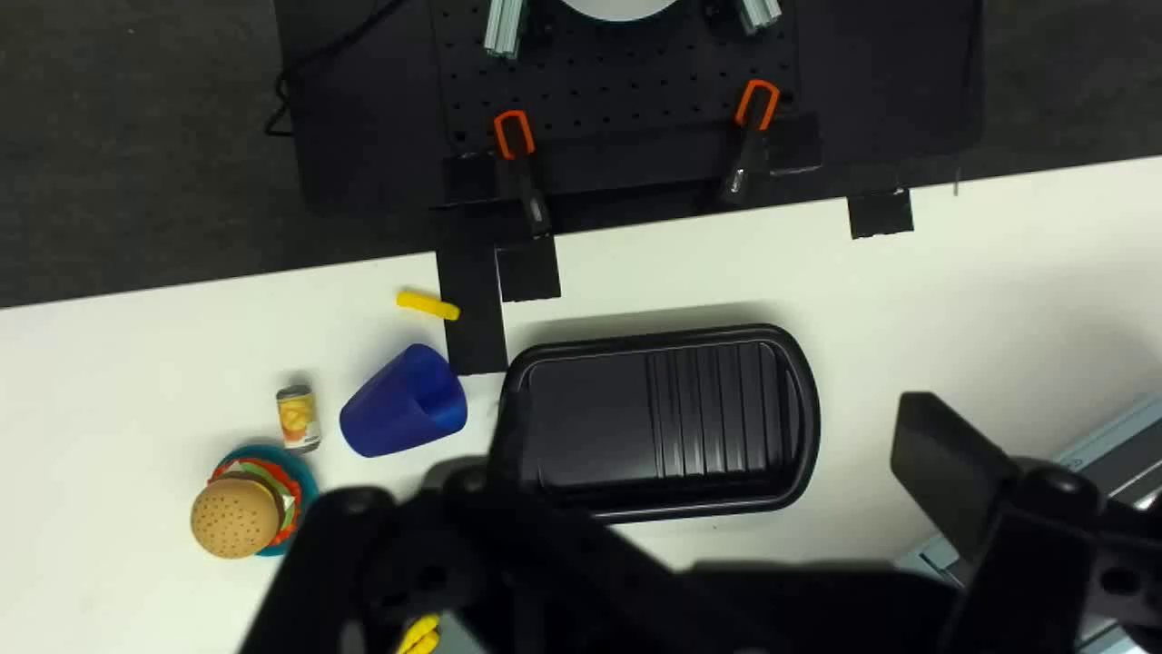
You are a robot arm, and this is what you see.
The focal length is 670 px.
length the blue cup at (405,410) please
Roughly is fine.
10cm.
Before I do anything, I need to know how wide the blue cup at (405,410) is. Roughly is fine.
7cm.
